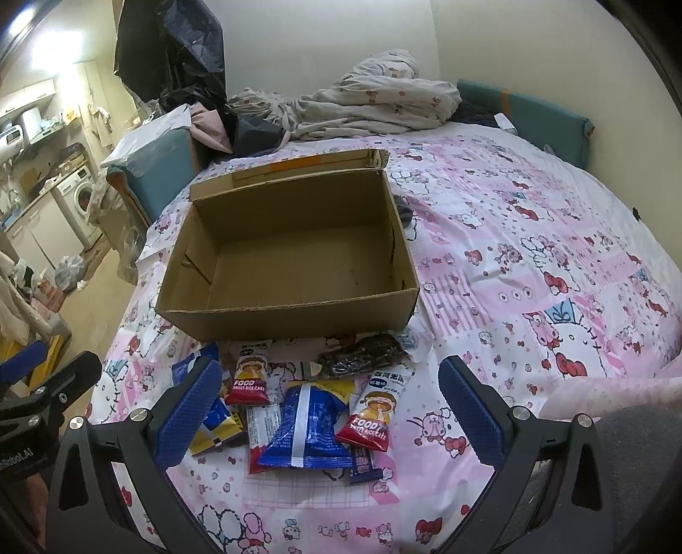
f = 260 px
1. How far from the camera would you say the crumpled grey blanket at x=375, y=106 is? Answer in centimetres.
88 cm
2. Which one is more distant from the lens: the point at x=386, y=392 or the blue foil packet at x=304, y=425?
The point at x=386, y=392
3. Given the red-and-white sweet rice cake pack at x=373, y=409 and the pink cartoon-print bedsheet at x=533, y=272, return the one closer to the camera.
The red-and-white sweet rice cake pack
4. Please report the distance between the lens and the open cardboard box at x=293, y=315. Answer in centimetres.
25 cm
5. How far away does the point at x=378, y=344 sit from the point where this was shot? Answer in centimetres.
29 cm
6. Tell me how far into the scene the point at x=371, y=172 sits, measured from the camera. Answer in centimetres.
32 cm
7. How far from the camera would you say the point at x=385, y=61 is? Answer in centimetres.
93 cm
8. The red-and-white sweet rice cake pack at x=373, y=409 and the pink cartoon-print bedsheet at x=533, y=272: distance? Answer in centimetres.
31 cm
